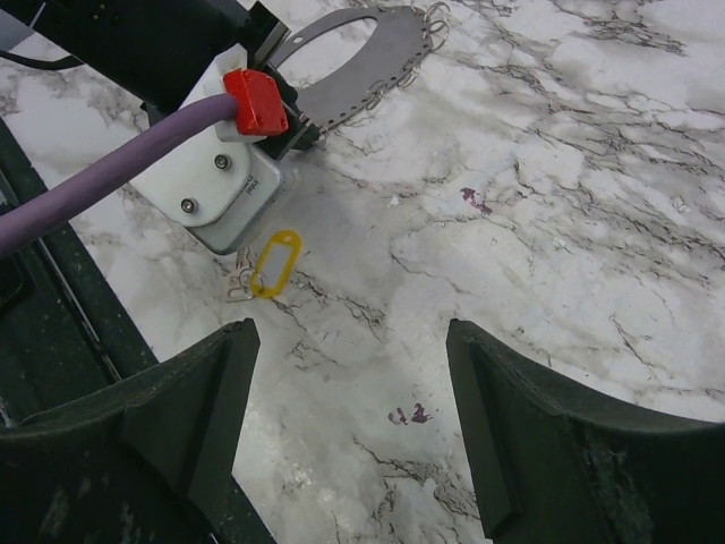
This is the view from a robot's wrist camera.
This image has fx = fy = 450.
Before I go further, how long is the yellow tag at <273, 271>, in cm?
It's 4.8 centimetres long.
